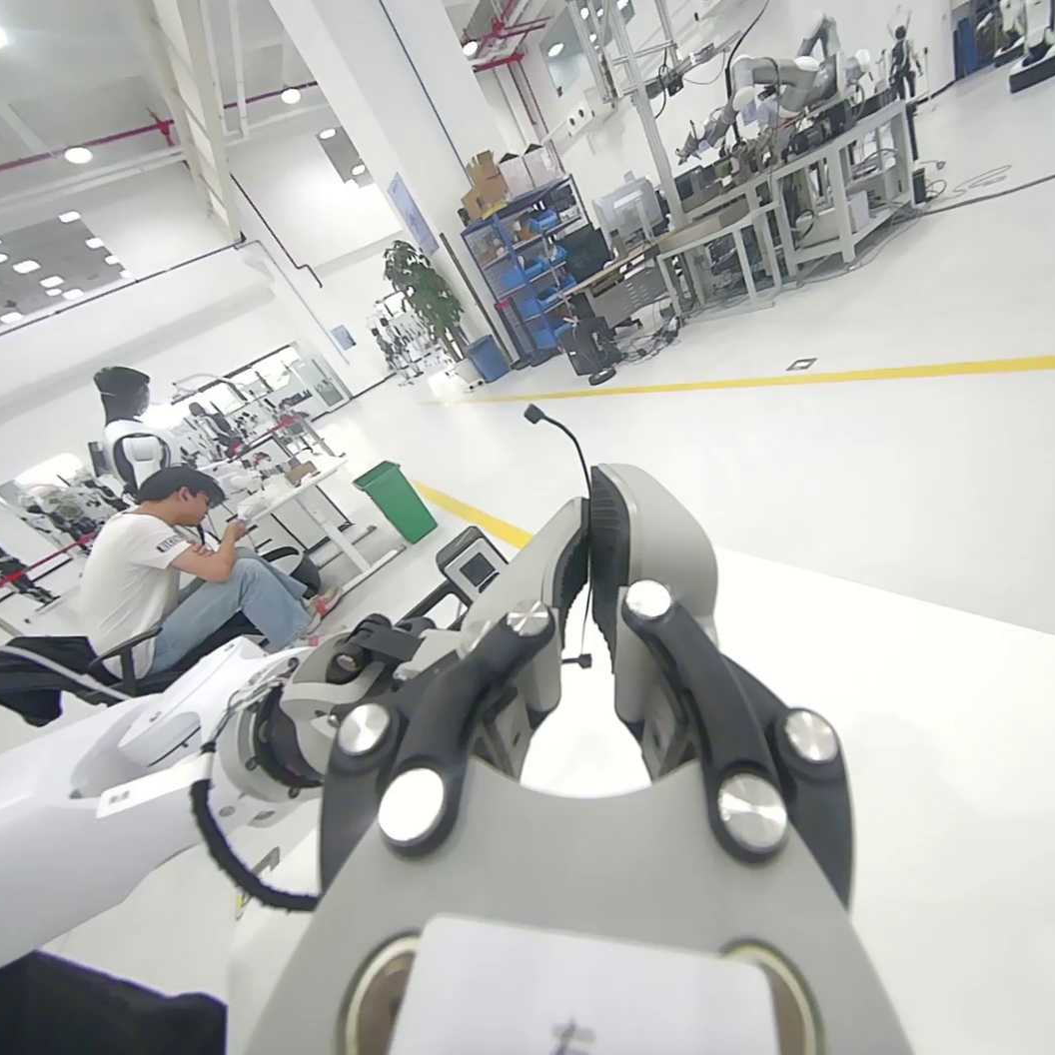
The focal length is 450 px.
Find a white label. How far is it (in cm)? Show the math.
Pixel: (589, 984)
Opposite edges: (407, 985), (769, 985)
Apparent span = 769 - 407 = 362 px
True span: about 3.5 cm
Depth = focal length * true span / apparent span = 450 * 3.5 / 362 = 4.4 cm
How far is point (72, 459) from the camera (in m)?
4.528
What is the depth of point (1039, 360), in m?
1.581
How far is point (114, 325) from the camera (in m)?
4.755
